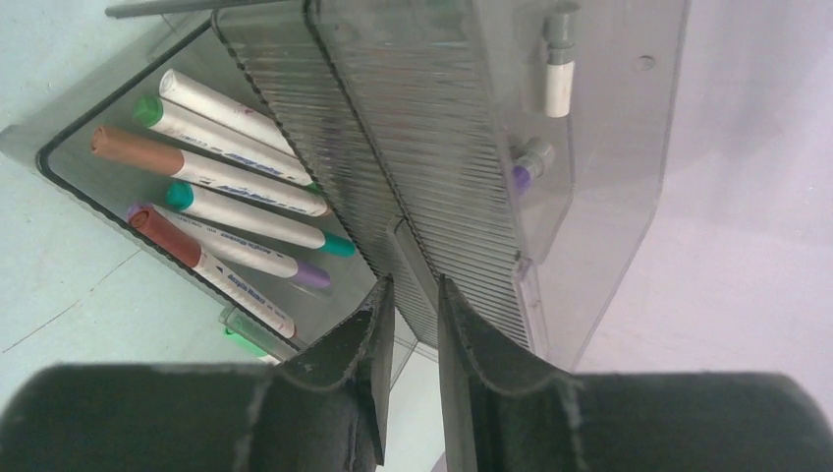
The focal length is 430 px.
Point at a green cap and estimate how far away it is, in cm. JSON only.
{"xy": [148, 110], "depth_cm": 16.6}
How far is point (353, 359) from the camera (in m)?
0.08
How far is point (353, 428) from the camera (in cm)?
5.9
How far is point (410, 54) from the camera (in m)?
0.11
